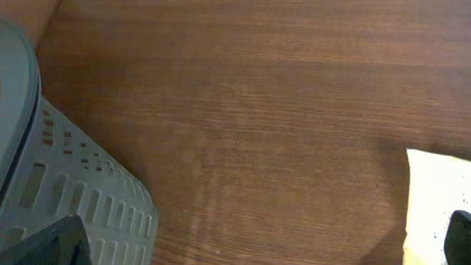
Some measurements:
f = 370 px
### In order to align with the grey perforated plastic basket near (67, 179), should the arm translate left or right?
Left!

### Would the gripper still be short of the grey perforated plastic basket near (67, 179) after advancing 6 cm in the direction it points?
Yes

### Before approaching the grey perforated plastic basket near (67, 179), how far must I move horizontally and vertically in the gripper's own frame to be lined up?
Left 13.8 cm / down 8.2 cm

